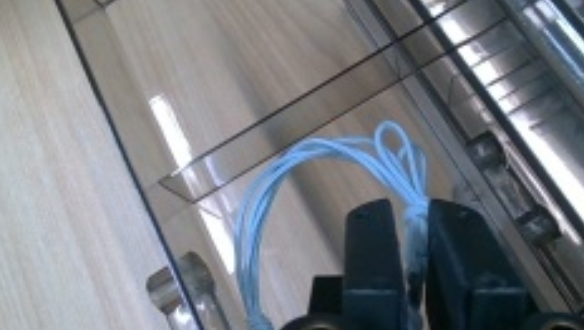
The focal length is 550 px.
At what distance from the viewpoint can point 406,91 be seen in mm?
219

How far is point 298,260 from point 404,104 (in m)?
0.075

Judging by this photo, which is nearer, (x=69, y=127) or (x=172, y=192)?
(x=172, y=192)

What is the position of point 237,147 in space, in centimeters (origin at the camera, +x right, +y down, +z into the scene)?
(-2.1, -0.7, 22.8)

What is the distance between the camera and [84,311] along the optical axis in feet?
0.715

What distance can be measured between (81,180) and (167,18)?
8.2 cm

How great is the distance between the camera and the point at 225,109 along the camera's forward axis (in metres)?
0.238

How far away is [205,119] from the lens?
23.8 centimetres

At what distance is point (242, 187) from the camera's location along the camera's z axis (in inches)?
8.68

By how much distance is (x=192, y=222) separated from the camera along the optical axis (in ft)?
0.721

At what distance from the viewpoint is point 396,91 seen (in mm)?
221

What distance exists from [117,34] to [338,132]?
11.6cm

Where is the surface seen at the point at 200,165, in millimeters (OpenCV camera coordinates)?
(-36, 0, 229)

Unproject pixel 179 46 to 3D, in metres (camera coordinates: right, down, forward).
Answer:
(-0.048, -0.052, 0.255)

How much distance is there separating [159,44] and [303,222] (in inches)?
4.28

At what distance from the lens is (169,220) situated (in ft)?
0.729

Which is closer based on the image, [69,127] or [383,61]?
[383,61]

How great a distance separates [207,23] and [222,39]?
11 mm

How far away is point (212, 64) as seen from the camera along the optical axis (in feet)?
0.814
